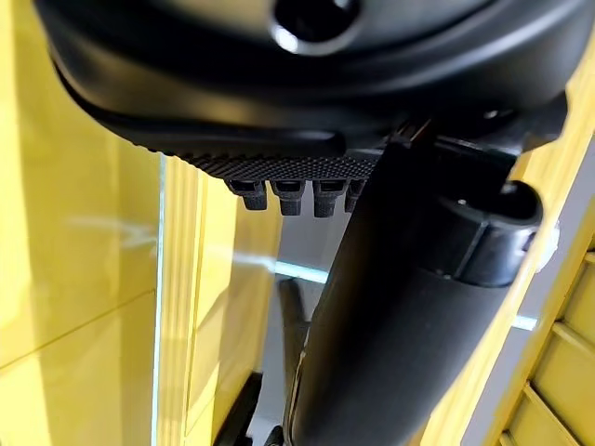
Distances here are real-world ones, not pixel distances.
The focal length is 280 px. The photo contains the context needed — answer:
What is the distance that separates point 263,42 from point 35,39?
1.866ft

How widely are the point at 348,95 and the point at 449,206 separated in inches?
1.19

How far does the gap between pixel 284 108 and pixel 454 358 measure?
0.08 meters

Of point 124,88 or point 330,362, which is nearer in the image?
point 124,88

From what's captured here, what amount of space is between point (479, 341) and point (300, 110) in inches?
3.05

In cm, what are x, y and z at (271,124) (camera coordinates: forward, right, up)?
(6.9, -1.0, 2.7)

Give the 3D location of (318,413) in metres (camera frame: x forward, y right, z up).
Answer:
(0.083, 0.002, -0.053)

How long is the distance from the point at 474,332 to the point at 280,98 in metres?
0.08

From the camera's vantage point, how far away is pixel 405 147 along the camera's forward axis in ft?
0.19

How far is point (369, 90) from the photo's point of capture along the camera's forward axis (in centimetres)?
5.5

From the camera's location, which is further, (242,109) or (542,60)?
(242,109)

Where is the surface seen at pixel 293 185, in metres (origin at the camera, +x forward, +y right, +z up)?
(0.114, -0.007, 0.020)

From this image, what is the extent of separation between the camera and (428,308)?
2.75 inches

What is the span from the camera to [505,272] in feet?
0.20

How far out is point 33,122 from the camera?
0.42 m

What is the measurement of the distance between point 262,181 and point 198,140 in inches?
1.66

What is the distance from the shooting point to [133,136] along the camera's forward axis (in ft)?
0.24

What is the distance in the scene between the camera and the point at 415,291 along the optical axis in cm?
6.7

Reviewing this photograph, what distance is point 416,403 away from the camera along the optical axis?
0.08 metres

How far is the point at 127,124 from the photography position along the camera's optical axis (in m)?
0.07

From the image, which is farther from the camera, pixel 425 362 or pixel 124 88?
pixel 425 362
